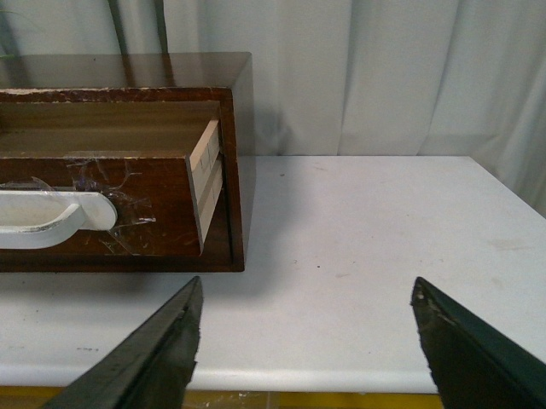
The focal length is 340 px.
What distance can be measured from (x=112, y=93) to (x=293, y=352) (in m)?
0.28

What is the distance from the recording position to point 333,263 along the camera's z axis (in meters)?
0.41

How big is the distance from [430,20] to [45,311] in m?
0.65

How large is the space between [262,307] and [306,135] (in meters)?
0.39

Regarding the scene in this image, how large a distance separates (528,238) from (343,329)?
31.1cm

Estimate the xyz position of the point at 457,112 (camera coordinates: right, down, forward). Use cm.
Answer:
(33.6, -17.6, 61.4)

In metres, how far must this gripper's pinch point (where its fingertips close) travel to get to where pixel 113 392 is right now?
0.06

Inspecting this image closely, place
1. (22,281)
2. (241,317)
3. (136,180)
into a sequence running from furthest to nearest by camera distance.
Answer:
(22,281) → (241,317) → (136,180)

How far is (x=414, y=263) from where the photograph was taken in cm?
41.0

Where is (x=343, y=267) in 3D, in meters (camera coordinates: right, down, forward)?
(0.084, 0.070, 0.406)

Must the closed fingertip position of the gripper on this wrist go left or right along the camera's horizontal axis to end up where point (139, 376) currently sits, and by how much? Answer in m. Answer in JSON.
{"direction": "left", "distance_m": 0.033}

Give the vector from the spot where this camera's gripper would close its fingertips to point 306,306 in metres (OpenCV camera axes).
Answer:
(0.027, 0.080, 0.254)

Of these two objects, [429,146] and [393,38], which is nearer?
[393,38]

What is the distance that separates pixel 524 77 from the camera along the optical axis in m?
0.57

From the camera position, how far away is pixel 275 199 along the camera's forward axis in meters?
0.54

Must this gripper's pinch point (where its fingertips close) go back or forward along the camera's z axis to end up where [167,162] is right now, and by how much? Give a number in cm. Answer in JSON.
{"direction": "forward", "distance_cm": 10.2}

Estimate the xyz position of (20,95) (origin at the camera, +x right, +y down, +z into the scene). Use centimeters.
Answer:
(-21.9, -9.8, 29.0)

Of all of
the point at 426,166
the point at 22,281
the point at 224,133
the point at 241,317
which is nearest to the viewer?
the point at 224,133

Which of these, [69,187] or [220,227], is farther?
[220,227]

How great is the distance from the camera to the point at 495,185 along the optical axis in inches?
22.67

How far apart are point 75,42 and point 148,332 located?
647 mm

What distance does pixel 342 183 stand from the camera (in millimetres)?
585

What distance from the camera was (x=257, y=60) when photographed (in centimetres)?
57.6

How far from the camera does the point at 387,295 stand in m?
0.37

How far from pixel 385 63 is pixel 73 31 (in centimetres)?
51.6

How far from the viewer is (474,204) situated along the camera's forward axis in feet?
1.73

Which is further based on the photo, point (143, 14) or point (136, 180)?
point (143, 14)
